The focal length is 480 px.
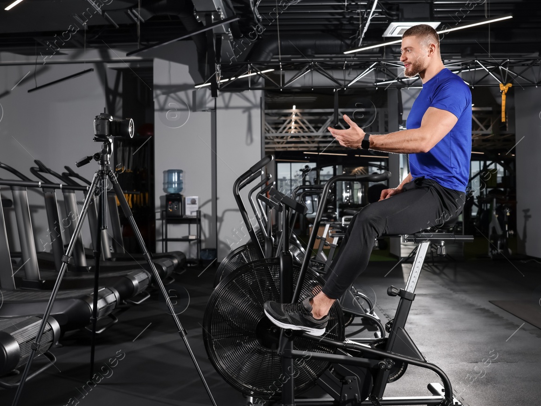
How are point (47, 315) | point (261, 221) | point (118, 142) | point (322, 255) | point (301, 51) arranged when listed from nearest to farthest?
point (47, 315), point (261, 221), point (322, 255), point (301, 51), point (118, 142)

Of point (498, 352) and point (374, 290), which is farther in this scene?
point (374, 290)

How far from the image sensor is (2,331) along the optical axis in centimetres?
254

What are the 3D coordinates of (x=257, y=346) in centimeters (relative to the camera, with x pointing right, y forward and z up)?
(-6, 243, -72)

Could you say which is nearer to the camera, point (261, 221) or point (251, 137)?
point (261, 221)

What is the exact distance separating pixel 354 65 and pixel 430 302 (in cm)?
472

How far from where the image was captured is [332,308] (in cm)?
241

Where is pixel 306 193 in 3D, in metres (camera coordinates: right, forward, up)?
(0.25, 3.40, 0.06)

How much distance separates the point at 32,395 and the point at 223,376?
1.13 m

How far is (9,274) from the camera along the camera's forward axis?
3.86 m

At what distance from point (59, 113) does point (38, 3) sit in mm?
3219

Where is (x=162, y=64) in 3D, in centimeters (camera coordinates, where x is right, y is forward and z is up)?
(-208, 934, 268)

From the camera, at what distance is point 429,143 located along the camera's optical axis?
1.96m

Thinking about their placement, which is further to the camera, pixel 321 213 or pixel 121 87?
pixel 121 87

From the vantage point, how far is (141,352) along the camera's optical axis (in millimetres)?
3532

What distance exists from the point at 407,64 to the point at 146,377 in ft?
7.74

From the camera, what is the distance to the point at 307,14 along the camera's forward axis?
831 cm

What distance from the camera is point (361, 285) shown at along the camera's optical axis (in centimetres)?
658

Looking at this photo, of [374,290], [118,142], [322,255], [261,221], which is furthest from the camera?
[118,142]

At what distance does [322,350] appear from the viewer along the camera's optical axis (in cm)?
236

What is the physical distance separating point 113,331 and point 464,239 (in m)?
3.11

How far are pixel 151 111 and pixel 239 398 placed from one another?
393 inches

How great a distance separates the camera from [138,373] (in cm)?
307
